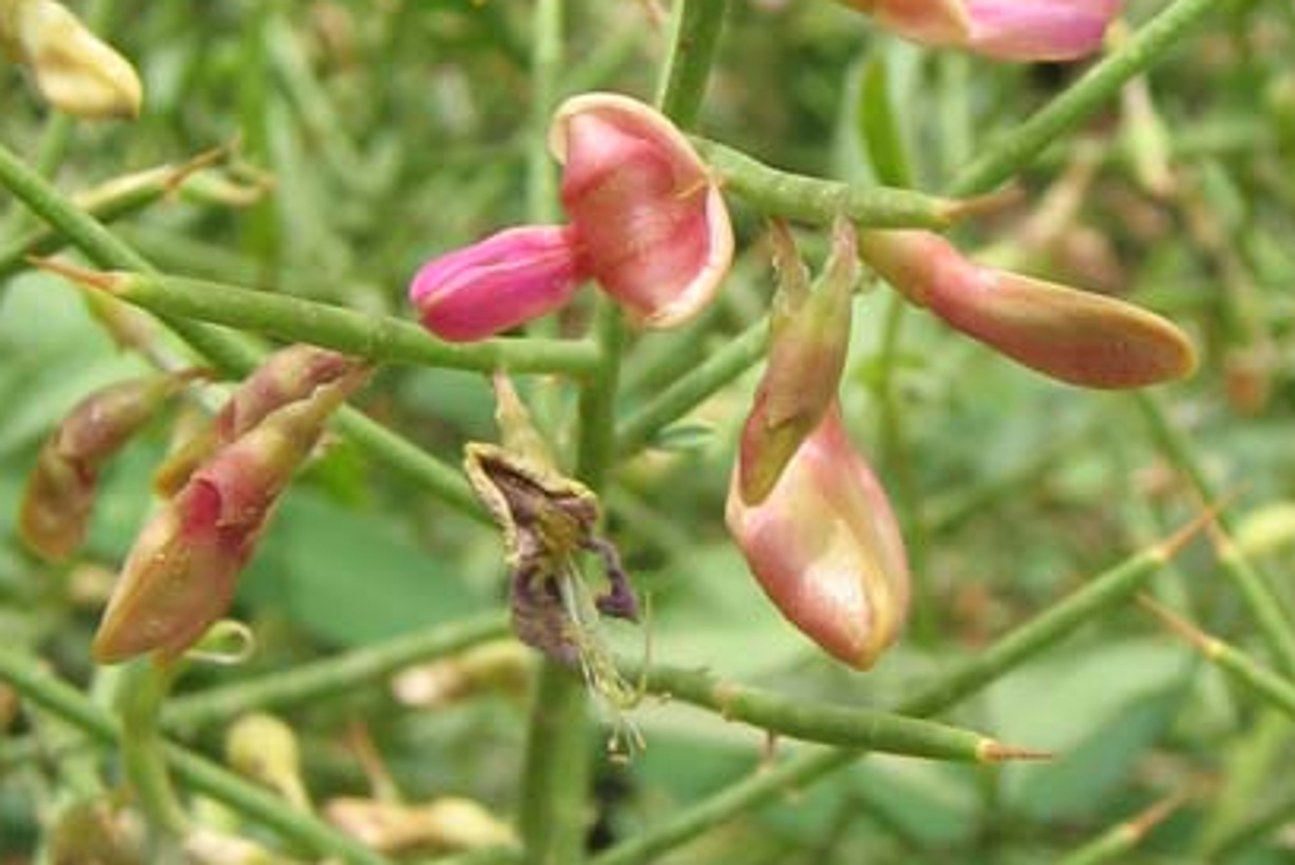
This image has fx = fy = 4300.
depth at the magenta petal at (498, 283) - 16.7 centimetres
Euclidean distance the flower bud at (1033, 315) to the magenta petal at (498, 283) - 2.1 centimetres
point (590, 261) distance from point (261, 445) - 1.5 centimetres
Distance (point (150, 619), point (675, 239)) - 2.7 centimetres
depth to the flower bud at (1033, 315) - 17.0 centimetres
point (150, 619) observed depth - 17.2 centimetres
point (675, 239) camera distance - 16.5 centimetres
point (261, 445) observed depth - 16.7 centimetres
